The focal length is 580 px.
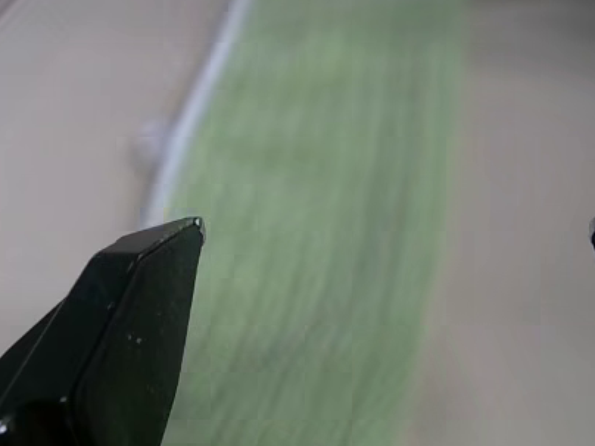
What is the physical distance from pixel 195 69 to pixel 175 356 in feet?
0.704

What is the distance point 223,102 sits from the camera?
0.262 meters

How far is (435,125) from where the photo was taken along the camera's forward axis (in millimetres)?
245

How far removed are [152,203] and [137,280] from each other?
16.1 cm

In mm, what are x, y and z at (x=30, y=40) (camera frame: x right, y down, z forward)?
(-139, -96, 313)

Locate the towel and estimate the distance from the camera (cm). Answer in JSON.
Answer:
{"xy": [323, 147], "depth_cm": 24.2}

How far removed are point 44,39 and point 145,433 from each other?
288 millimetres

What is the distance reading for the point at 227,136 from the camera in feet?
0.817

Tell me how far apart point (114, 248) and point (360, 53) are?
0.216 m

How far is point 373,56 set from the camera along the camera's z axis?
0.273 m

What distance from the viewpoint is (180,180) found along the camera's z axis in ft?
0.780

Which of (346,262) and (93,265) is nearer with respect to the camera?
(93,265)

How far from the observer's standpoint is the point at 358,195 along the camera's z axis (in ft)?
0.740

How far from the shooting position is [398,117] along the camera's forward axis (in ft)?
0.817

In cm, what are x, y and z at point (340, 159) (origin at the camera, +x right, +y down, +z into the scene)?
(1.8, -2.6, 23.7)

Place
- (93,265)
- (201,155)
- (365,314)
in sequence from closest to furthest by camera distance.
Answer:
(93,265)
(365,314)
(201,155)

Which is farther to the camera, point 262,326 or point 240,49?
point 240,49

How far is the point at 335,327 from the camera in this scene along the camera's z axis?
194mm
